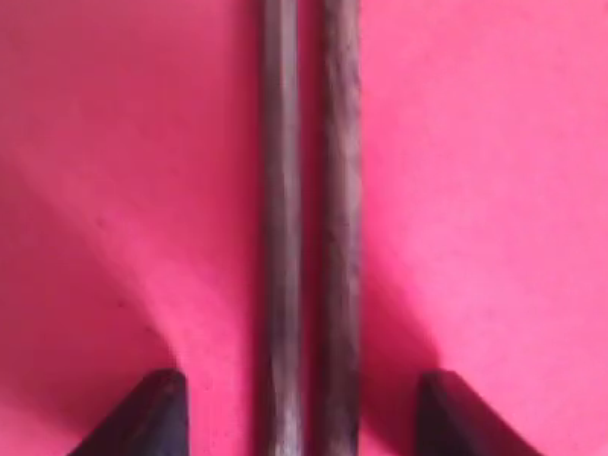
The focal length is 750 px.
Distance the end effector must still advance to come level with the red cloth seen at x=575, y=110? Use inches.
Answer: 0.8 in
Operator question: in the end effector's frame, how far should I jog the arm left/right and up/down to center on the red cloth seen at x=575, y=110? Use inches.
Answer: 1.8 in to the right and 1.8 in up
